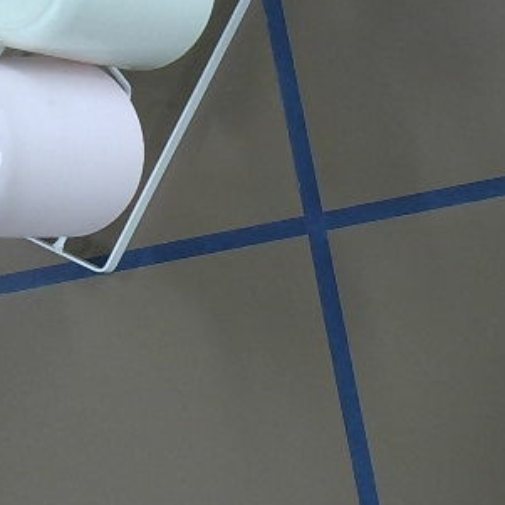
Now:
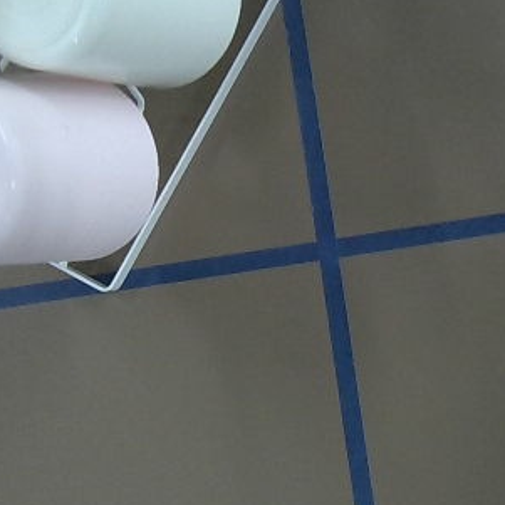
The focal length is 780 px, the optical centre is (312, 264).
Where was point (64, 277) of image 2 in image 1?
[60, 261]
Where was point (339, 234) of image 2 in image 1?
[326, 207]
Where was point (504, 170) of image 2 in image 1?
[482, 138]
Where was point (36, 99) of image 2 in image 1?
[20, 76]
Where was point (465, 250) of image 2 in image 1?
[449, 218]
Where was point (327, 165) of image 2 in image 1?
[311, 142]
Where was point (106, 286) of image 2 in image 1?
[101, 267]
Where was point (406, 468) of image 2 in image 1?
[402, 433]
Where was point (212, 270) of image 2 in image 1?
[204, 250]
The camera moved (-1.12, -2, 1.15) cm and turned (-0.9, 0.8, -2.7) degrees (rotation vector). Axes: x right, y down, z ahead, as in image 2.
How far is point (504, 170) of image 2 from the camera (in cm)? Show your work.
In image 1: (482, 138)
Lens distortion: small
With the camera's turn undone = (482, 138) rotated by (0.9, -0.8, 2.7) degrees = (477, 134)
Disparity in y = 134 - 170 = -36 px
Pixels from centre = 134 - 264 = -130 px
Depth = (focal length * move down - pixels from centre * move ahead) / disparity = (780 * (-2) - (-130) * 1.15) / (-36) = (-1560 - (-149.5)) / (-36) = -1410.5 / (-36) = 39.2 cm
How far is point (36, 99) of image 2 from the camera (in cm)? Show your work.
In image 1: (20, 76)
Lens distortion: small
With the camera's turn undone = (20, 76) rotated by (0.9, -0.8, 2.7) degrees = (16, 48)
Disparity in y = 48 - 99 = -51 px
Pixels from centre = 48 - 264 = -216 px
Depth = (focal length * move down - pixels from centre * move ahead) / disparity = (780 * (-2) - (-216) * 1.15) / (-51) = (-1560 - (-248.4)) / (-51) = -1311.6 / (-51) = 25.7 cm
